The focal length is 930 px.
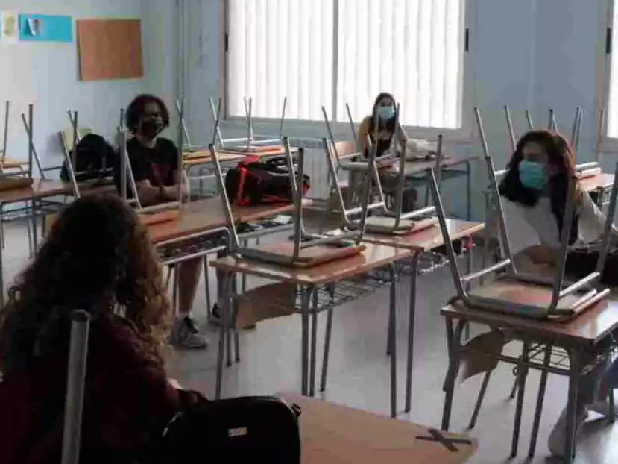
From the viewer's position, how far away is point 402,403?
349 centimetres

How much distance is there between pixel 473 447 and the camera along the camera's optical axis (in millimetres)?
1574

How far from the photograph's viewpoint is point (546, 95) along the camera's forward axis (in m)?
6.29

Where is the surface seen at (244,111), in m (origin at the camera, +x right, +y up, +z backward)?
(-0.55, 1.02, -7.90)

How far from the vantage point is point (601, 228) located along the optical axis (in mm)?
3316

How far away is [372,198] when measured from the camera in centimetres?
441

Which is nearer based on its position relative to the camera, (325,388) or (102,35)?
(325,388)

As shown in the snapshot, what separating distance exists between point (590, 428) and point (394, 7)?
4297 mm

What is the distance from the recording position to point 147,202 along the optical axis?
166 inches

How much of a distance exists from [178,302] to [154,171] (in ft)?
2.28

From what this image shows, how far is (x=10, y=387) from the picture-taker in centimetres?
149

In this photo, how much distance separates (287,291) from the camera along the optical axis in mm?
3085

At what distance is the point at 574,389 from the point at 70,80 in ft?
19.5

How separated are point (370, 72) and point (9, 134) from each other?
9.11ft

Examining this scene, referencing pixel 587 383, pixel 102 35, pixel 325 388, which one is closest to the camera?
pixel 587 383

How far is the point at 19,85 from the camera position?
274 inches

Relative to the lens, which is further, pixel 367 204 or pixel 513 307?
pixel 367 204

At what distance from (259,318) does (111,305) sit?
1500mm

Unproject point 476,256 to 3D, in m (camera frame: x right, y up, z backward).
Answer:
(1.06, -0.15, -5.95)

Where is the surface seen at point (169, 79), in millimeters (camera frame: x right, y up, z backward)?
(-1217, 1332, -8108)

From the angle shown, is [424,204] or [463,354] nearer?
[463,354]

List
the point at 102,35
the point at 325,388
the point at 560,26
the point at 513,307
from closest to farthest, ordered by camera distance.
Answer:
the point at 513,307 → the point at 325,388 → the point at 560,26 → the point at 102,35

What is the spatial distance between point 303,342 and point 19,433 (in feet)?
4.99
